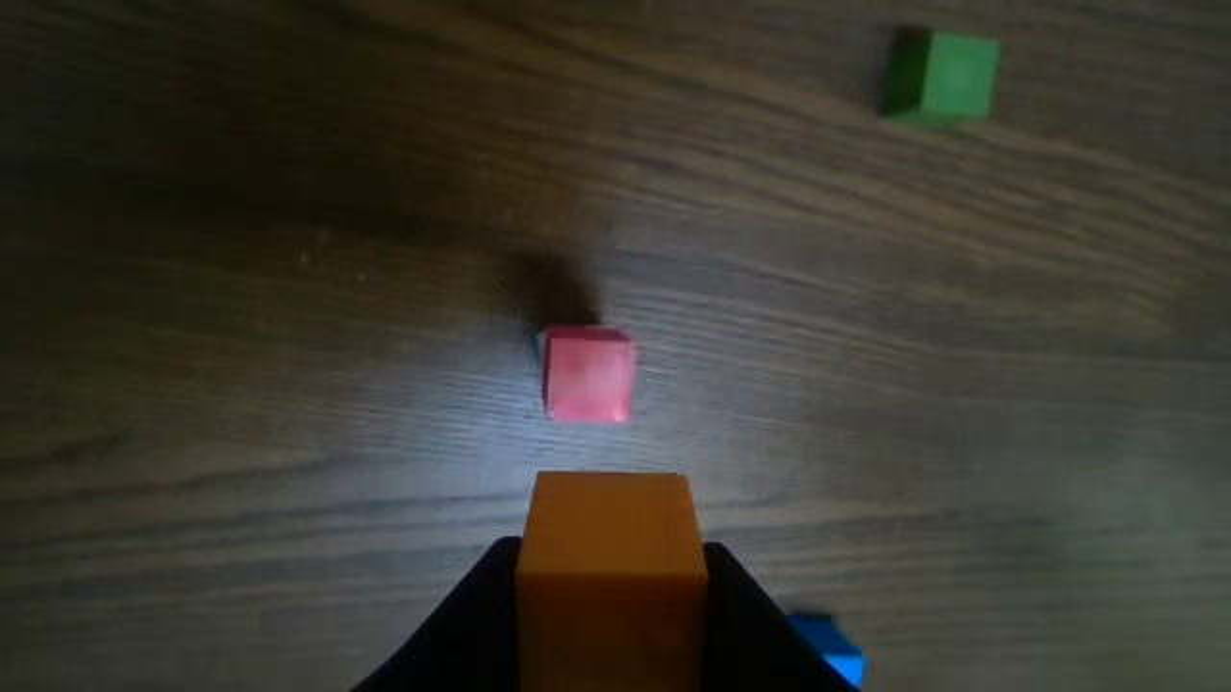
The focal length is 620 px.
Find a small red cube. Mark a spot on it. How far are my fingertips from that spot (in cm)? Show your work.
Where the fingertips would meet: pixel (604, 577), depth ≈ 9.7 cm
Small red cube: pixel (587, 352), depth ≈ 18.5 cm
Forward = object depth - fingertip depth = 18.5 - 9.7 = 8.8 cm
Right of the fingertips ≈ -0.5 cm
Down from the fingertips ≈ -3.4 cm
Distance = √(forward² + right² + down²) = √(8.8² + (-0.5)² + (-3.4)²) = 9.4 cm
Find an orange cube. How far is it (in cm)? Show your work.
Position in the image: (612, 577)
Opposite edges: (516, 582), (706, 582)
Size in the image = 706 - 516 = 190 px
Physical size ≈ 2.4 cm
Depth = focal length · physical size / size in the image = 620 · 2.4 / 190 = 7.8 cm
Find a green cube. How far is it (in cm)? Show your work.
Position in the image: (943, 64)
Opposite edges: (888, 71), (992, 89)
Size in the image = √((992 - 888)² + (89 - 71)²) = 106 px
Physical size ≈ 3.6 cm
Depth = focal length · physical size / size in the image = 620 · 3.6 / 106 = 21.1 cm
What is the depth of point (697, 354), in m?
0.249
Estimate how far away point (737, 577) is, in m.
0.077
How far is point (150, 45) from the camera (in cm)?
20.0
